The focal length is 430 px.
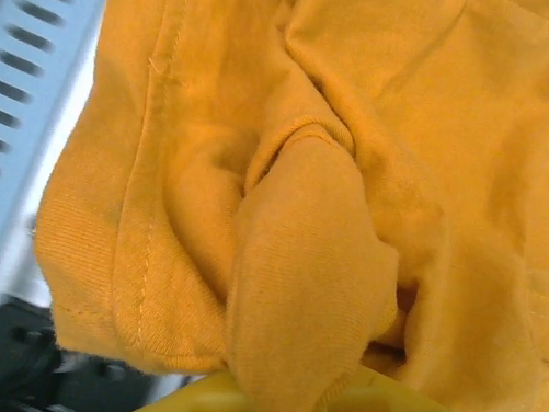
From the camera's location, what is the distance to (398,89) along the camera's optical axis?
0.14 meters

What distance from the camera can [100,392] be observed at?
169 mm

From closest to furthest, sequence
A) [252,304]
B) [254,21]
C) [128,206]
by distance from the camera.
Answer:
1. [252,304]
2. [128,206]
3. [254,21]

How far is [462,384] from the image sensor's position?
126 millimetres

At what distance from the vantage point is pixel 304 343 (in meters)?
0.07

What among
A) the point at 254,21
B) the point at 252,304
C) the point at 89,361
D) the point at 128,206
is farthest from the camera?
the point at 89,361

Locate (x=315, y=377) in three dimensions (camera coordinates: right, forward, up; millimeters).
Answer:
(7, 68, -28)

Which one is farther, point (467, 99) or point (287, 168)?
point (467, 99)

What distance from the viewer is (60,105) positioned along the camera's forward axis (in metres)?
0.17

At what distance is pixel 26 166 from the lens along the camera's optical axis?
0.568 ft

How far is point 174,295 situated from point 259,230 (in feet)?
0.08

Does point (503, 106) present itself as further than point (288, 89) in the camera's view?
Yes

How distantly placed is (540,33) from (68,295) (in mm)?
171

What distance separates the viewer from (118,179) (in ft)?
0.31

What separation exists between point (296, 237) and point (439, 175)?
0.301 feet

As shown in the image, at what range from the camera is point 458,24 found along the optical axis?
14.7cm

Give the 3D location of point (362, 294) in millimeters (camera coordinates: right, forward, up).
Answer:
(16, 76, -16)

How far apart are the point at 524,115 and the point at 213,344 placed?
0.459 feet

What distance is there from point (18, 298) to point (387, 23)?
17.3 centimetres

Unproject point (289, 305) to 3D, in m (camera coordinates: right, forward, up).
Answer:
(0.003, 0.070, -0.016)

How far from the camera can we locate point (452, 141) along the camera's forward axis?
5.92 inches

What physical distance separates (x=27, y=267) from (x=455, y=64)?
0.18 metres

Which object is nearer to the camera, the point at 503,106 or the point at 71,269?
the point at 71,269
